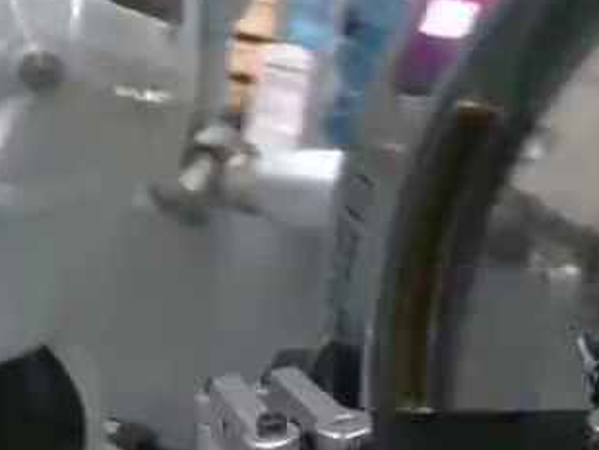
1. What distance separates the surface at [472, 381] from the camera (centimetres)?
It's roughly 20.0 centimetres from the lens.
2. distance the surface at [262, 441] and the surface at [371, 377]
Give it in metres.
Estimated: 0.066 metres.
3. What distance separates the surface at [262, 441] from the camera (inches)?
Its depth is about 5.2 inches.
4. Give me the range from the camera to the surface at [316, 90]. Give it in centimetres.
Depth: 132.0 centimetres.
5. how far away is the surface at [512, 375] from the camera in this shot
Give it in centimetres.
The depth is 19.8 centimetres.
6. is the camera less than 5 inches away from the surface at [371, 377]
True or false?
false
